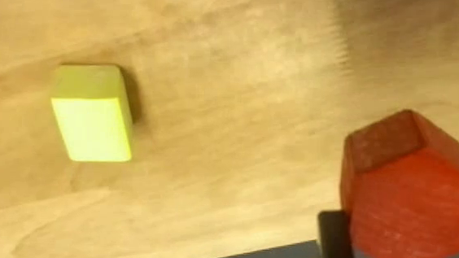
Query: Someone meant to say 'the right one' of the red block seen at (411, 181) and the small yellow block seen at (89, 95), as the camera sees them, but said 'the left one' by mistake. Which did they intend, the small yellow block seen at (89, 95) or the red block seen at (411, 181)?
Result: the red block
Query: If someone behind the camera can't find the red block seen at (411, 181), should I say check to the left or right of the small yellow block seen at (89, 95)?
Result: right
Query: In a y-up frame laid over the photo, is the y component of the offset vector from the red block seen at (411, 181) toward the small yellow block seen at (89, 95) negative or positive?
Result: positive
